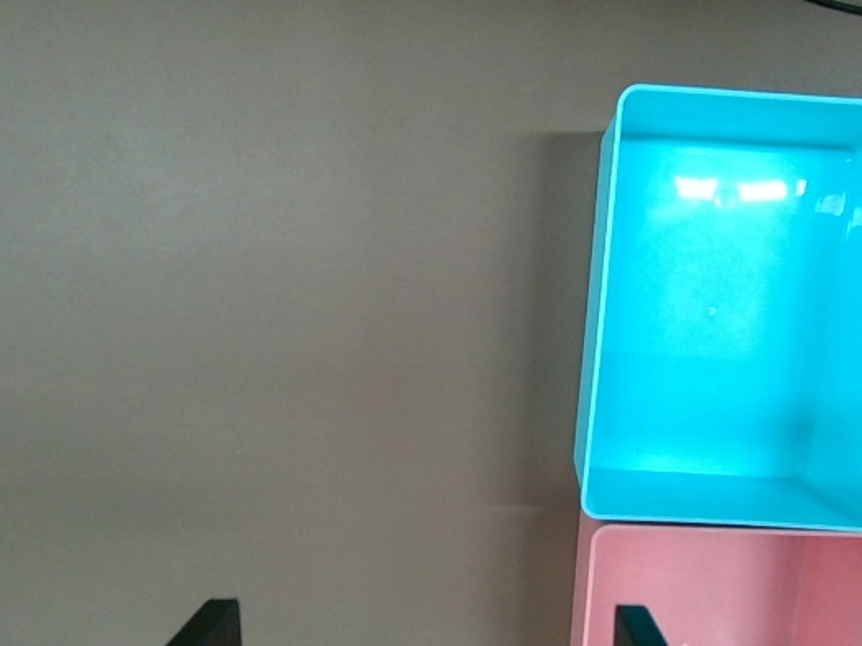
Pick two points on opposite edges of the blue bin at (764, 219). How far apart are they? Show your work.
Physical span ≈ 32.2 cm
Edges: (743, 522), (781, 93)
Span in pixels = √((781 − 743)² + (522 − 93)²) = 431 px
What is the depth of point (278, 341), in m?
0.570
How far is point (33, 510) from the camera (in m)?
0.598
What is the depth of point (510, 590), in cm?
61.5
